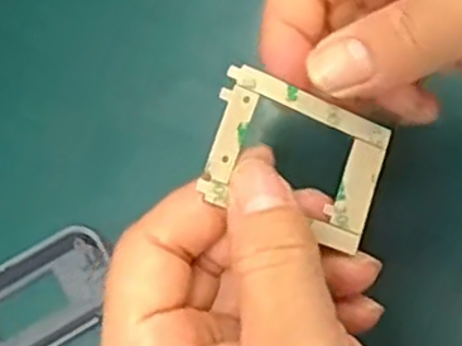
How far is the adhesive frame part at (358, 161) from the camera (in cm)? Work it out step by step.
Opposite edges: (216, 131), (375, 193)
True size ≈ 4.9 cm
Size in the image = sqrt((375 - 216)^2 + (193 - 131)^2) = 171 px
Focal length ≈ 800 px
Distance = focal length * true size / size in the image = 800 * 4.9 / 171 = 22.9 cm
